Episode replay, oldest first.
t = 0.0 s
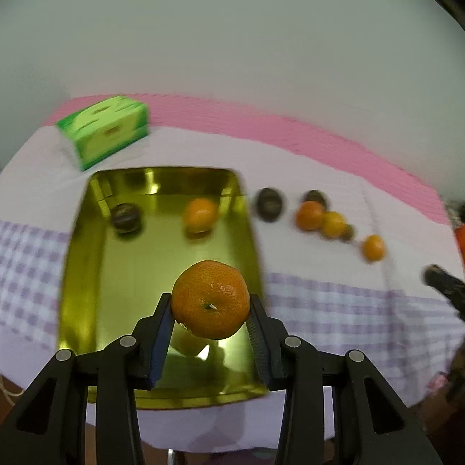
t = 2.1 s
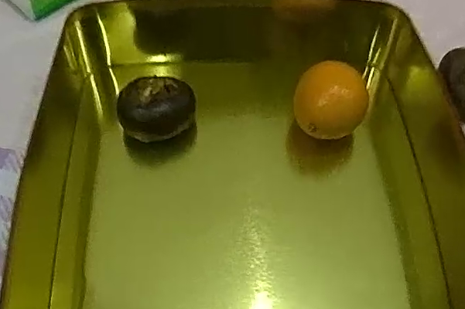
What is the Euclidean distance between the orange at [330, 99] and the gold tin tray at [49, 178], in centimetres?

Around 13.0 centimetres.

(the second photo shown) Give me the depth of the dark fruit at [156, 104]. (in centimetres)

I'd estimate 22.0 centimetres.

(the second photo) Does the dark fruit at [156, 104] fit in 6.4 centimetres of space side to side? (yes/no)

Yes

